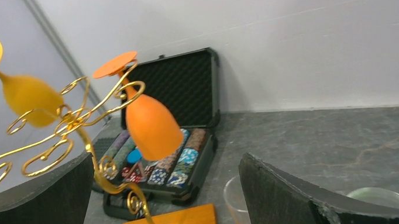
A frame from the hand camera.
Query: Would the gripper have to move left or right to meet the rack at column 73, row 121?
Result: Left
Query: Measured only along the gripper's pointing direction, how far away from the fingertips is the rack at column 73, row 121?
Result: ~5.3 in
